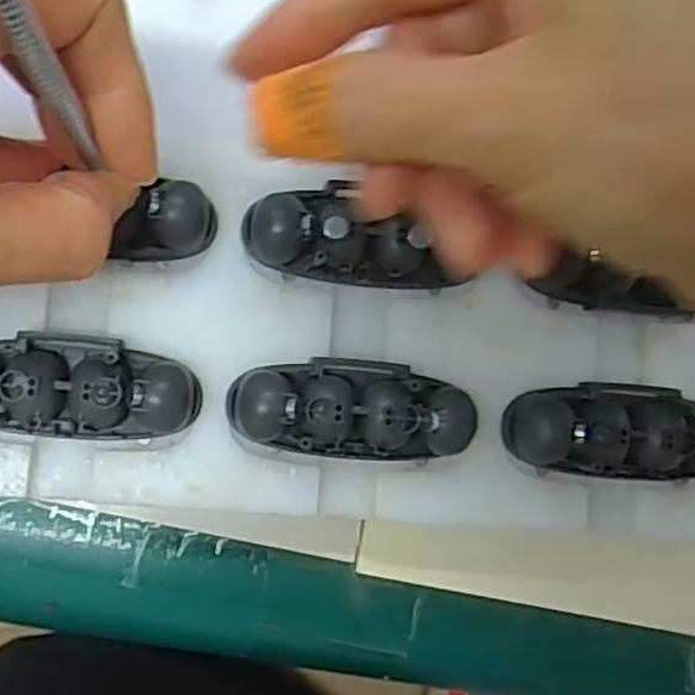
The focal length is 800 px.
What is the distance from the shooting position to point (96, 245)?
160 millimetres

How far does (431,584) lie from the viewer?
231 millimetres

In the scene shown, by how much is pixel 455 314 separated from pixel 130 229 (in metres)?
0.09

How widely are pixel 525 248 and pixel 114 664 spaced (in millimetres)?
240

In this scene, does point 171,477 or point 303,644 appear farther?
point 303,644

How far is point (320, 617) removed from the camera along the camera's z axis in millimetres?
228

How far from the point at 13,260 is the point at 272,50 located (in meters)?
0.07

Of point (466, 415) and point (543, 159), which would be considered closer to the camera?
point (543, 159)

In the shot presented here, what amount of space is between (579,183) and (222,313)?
0.350 ft

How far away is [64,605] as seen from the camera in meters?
0.22

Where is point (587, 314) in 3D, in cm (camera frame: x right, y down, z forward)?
(6.5, -0.9, 22.5)

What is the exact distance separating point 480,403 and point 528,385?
14 millimetres

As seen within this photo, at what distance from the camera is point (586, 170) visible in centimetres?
12.7

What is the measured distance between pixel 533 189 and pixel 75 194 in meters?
0.09

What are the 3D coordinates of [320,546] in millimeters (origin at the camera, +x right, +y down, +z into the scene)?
(-8, 56, 227)

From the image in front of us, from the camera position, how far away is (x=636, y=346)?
0.23 metres

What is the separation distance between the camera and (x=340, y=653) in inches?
9.18

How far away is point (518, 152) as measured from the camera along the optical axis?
13.3 centimetres

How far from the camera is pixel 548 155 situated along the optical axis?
0.13 meters

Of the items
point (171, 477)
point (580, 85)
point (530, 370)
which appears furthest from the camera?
point (530, 370)

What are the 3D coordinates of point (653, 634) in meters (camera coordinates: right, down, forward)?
(0.089, 0.084, 0.242)

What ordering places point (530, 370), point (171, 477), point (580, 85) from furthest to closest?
point (530, 370) > point (171, 477) > point (580, 85)

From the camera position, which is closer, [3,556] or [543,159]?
[543,159]
